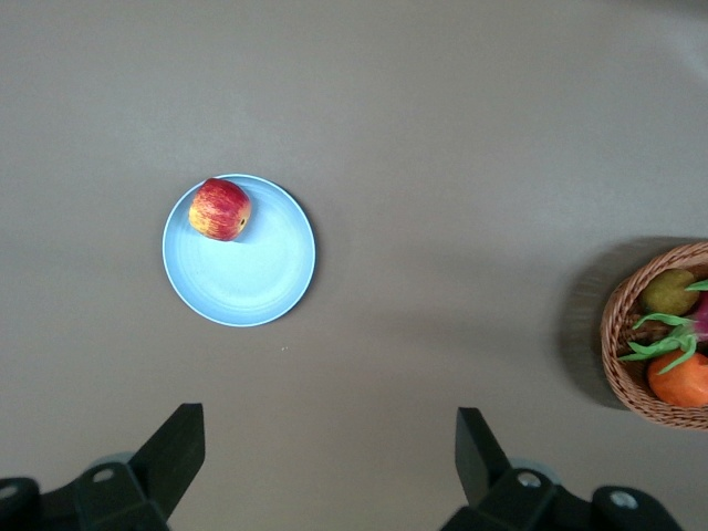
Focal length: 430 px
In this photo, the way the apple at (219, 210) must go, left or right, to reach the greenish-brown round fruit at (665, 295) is right.
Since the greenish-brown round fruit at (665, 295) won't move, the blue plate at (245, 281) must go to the right in the image to meet it.
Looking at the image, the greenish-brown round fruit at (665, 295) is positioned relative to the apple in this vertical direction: down.
